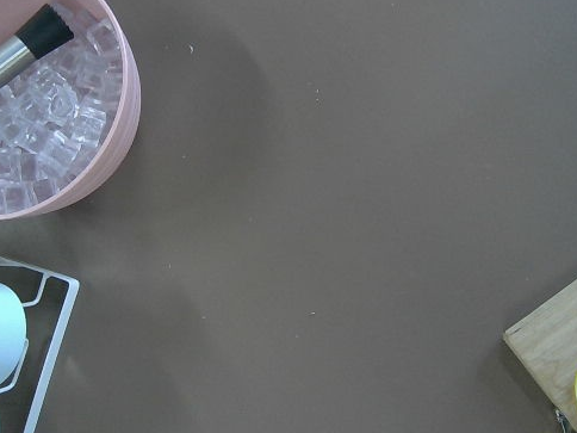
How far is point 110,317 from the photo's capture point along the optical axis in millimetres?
475

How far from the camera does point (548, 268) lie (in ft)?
1.386

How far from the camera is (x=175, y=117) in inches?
19.26

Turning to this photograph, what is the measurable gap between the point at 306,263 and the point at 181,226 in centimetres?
11.3

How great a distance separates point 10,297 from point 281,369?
209mm

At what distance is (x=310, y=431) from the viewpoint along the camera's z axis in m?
0.436

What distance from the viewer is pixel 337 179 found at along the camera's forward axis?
1.503 ft

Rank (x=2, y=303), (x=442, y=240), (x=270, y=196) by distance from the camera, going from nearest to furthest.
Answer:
(x=2, y=303), (x=442, y=240), (x=270, y=196)

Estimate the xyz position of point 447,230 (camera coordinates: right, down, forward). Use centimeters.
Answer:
(12.5, 1.1, 43.8)

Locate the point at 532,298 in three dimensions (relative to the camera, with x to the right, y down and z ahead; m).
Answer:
(0.184, 0.062, 0.422)

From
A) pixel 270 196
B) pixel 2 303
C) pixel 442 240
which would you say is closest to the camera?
pixel 2 303

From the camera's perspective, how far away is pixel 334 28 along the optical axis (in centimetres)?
47.5

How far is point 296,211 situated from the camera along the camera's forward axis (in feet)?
1.510

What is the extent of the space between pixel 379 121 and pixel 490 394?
0.748 ft

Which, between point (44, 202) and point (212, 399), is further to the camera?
point (212, 399)

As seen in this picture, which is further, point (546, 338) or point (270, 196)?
point (270, 196)

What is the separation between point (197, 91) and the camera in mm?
489

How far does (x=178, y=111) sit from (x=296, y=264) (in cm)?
17.2

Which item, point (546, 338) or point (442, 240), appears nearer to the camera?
point (546, 338)

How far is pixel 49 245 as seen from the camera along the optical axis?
1.619 feet

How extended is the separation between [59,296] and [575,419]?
41.4 centimetres

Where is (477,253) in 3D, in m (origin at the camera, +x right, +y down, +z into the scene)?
(0.147, 0.029, 0.433)

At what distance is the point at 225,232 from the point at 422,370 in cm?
19.1
